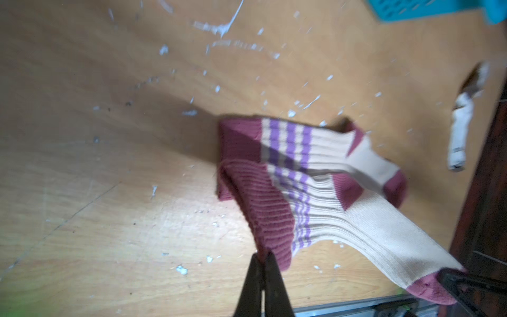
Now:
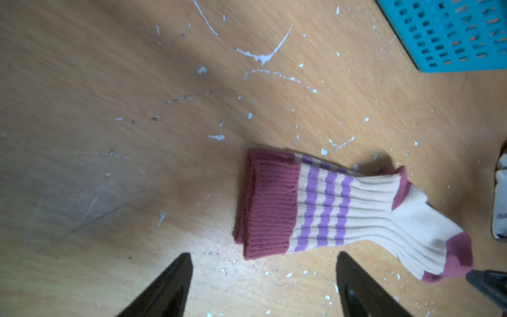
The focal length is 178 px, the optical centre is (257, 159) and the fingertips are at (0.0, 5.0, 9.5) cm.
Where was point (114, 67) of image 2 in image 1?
[78, 59]
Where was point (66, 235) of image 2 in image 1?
[76, 213]
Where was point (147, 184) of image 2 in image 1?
[135, 163]
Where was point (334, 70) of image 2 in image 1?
[294, 32]
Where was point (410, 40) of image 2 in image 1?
out of view
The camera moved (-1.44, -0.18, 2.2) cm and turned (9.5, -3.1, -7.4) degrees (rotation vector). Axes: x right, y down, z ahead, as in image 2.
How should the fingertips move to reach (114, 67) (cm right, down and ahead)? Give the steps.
Match in image 1: (78, 59)
Lens distortion: small
Without the rotation = (78, 59) rotated by (-9.5, 3.1, 7.4) degrees = (120, 80)
Shift in y = 80 - 67 = 13 px
Pixels from centre = 80 - 159 = -79 px
Depth = (focal length × move down - pixels from centre × move ahead) / shift = (178 × (-0.18) - (-79) × 2.2) / 13 = (-32.04 - (-173.8)) / 13 = 141.76 / 13 = 10.9 cm
Right of the camera ≈ -8.8 cm
Down from the camera ≈ -5.3 cm
From the fingertips = (right, down, depth) - fingertips = (-8.8, -5.3, 10.9) - (0.0, 5.0, 9.5) = (-8.8, -10.3, 1.4) cm
If I closed now, would that point be between the fingertips? no
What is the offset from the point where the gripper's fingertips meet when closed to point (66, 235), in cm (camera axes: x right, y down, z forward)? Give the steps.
Match in image 1: (76, 213)
Lens distortion: small
Without the rotation = (76, 213) rotated by (-9.5, 3.1, 7.4) degrees = (79, 219)
Shift in y = 219 - 235 = -16 px
Pixels from centre = 219 - 159 = 60 px
Depth = (focal length × move down - pixels from centre × move ahead) / shift = (178 × (-0.18) - 60 × 2.2) / (-16) = (-32.04 - 132) / (-16) = -164.04 / (-16) = 10.3 cm
Right of the camera ≈ -11.1 cm
Down from the camera ≈ 4.1 cm
From the fingertips = (right, down, depth) - fingertips = (-11.1, 4.1, 10.3) - (0.0, 5.0, 9.5) = (-11.1, -0.9, 0.8) cm
If I closed now, would that point be between the fingertips? no
